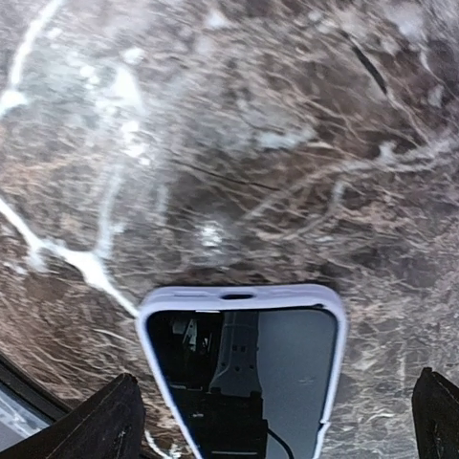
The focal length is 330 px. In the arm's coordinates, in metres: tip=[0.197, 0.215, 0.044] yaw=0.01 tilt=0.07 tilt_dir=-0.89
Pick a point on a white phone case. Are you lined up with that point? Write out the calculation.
White phone case: pixel (269, 296)
Going straight down, the gripper lands at: (275, 331)
Offset right in the picture ≈ -0.002 m
Offset up in the picture ≈ 0.017 m
Picture right, in the arm's axes = (cos(yaw), sin(yaw)) = (cos(0.01), sin(0.01)) = (1.000, 0.010)
Picture up, in the arm's axes = (-sin(yaw), cos(yaw)) = (-0.010, 1.000)
Move = offset right * picture right + offset up * picture up = -0.002 * (1.000, 0.010) + 0.017 * (-0.010, 1.000) = (-0.002, 0.017) m
Target = tip + move = (0.197, 0.215) + (-0.002, 0.017) = (0.195, 0.232) m
Distance to move = sqrt((-0.002)^2 + 0.017^2) = 0.017 m
Lined up (within 0.02 m)? 0.017 < 0.02, so yes
